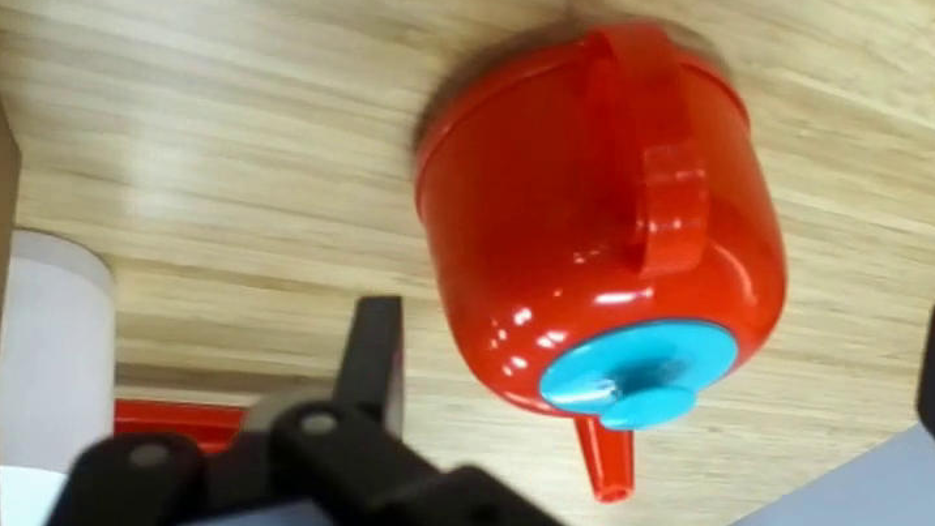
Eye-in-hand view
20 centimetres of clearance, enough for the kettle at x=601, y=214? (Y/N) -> Y
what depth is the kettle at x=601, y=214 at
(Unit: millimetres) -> 247 millimetres
